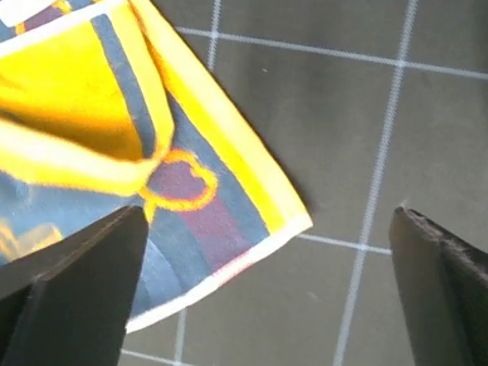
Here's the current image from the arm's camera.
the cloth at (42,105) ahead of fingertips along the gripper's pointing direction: 13 cm
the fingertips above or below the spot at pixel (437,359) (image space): above
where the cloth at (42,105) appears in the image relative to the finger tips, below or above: above
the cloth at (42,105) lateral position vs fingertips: 14 cm left
